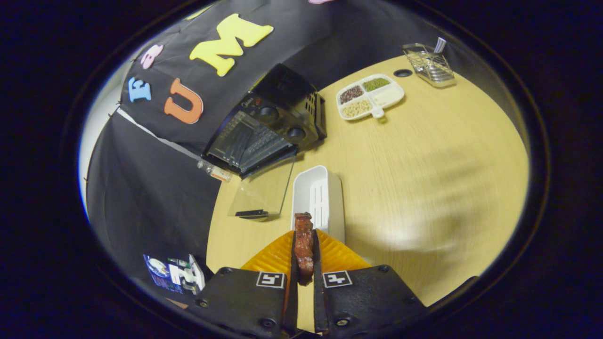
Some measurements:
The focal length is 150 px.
The tabletop seen at (424, 188) sits 153 mm from the camera.
Behind point (350, 272), at a greater camera distance, sits point (331, 147), by 264 mm.
Measured in 3D, the distance from point (325, 266) to the tabletop seen at (424, 188) is 168 mm.
The distance from the camera to point (325, 266) is 76 mm.
Between point (413, 107) and point (381, 79), the one that comes first in depth is point (413, 107).
From the viewpoint, point (199, 179) is farther than point (288, 118) by approximately 632 mm.
The 3D distance between point (288, 118) and point (331, 147) comes to 119 mm.
